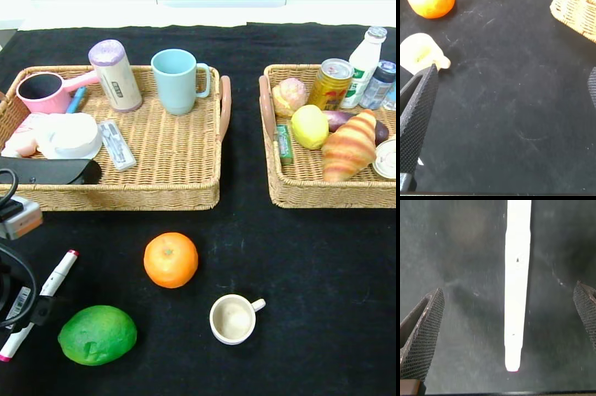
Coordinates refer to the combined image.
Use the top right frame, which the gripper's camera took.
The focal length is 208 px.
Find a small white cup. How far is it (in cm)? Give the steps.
Position in the image: (419, 53)
Opposite edges: (406, 69), (437, 45)
Span in pixels = √((437 − 406)² + (69 − 45)²) = 39 px
Actual span ≈ 5.2 cm
Distance from the camera = focal length × actual span / span in pixels = 208 × 5.2 / 39 = 27.7 cm
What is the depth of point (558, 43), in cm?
28.1
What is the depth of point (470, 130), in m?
0.262
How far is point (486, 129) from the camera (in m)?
0.258
